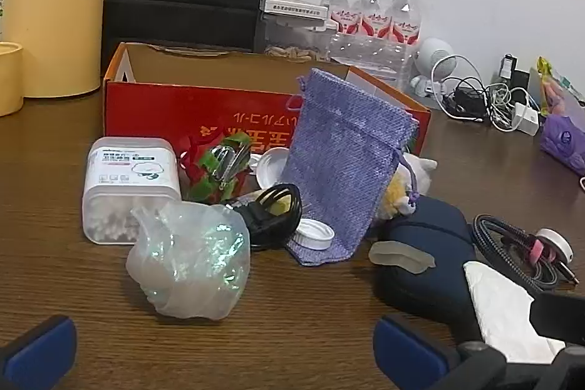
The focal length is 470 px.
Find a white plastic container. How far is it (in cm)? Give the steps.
Position in the image: (129, 171)
Edges: (83, 189), (180, 192)
Size in pixels = sqrt((180 - 83)^2 + (192 - 189)^2) = 97 px
Physical size ≈ 6.1 cm
Depth = focal length * physical size / size in pixels = 470 * 6.1 / 97 = 29.6 cm
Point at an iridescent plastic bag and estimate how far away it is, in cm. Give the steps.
Position in the image: (189, 259)
Edges: (129, 254), (249, 266)
Size in pixels = sqrt((249 - 129)^2 + (266 - 254)^2) = 121 px
Physical size ≈ 6.0 cm
Depth = focal length * physical size / size in pixels = 470 * 6.0 / 121 = 23.3 cm
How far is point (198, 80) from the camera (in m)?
0.63
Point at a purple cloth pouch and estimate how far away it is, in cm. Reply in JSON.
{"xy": [349, 140], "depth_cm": 31.7}
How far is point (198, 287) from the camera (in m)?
0.22
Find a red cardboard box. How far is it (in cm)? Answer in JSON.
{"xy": [175, 95], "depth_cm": 40.5}
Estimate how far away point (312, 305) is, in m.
0.27
